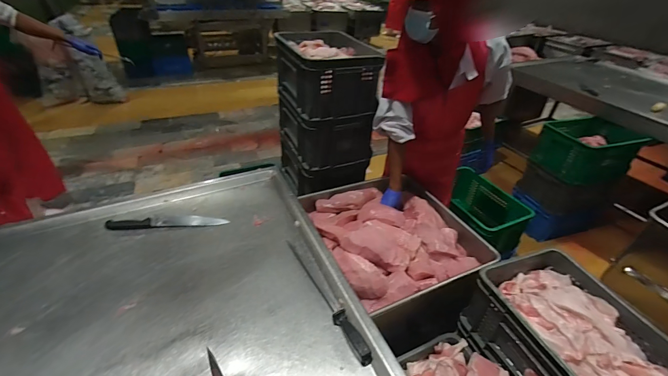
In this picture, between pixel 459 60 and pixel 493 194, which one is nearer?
pixel 459 60

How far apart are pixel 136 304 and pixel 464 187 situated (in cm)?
189.7

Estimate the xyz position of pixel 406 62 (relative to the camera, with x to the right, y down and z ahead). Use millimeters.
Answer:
(259, -446, 1136)

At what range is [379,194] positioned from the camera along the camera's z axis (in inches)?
58.75

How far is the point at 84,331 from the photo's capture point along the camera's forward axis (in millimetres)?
728

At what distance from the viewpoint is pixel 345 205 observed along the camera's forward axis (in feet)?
4.523

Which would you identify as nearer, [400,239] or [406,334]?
[400,239]

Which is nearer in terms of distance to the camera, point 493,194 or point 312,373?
point 312,373

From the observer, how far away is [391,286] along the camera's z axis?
3.541 ft

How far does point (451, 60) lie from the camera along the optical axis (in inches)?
43.27

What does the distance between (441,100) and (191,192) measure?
0.979 meters

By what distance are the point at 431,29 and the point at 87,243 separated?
1.238 metres

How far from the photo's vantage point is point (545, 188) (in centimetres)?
207.8

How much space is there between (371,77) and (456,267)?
32.49 inches

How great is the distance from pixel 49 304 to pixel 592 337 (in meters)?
1.420

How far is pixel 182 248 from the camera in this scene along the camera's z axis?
0.944 metres

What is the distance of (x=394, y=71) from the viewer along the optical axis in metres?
1.178

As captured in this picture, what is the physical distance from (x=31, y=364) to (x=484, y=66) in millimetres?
1476

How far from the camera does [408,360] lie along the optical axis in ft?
3.576

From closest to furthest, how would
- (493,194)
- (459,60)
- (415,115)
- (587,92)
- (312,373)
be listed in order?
(312,373) → (459,60) → (415,115) → (493,194) → (587,92)

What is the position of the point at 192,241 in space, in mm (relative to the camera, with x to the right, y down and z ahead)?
(-426, 160, 966)

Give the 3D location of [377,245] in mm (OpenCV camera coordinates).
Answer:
(150, 197, 1098)

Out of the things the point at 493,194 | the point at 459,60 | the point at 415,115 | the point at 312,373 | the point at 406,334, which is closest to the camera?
the point at 312,373
